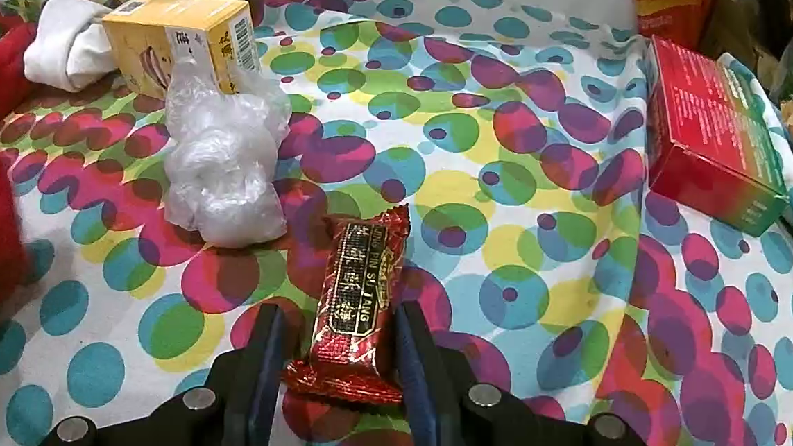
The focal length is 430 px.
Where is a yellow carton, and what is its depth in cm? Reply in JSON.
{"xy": [153, 32], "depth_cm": 17.6}
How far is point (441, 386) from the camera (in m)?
0.08
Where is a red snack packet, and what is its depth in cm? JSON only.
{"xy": [350, 358], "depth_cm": 10.4}
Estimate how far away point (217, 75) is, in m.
0.18
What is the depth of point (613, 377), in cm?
10.6
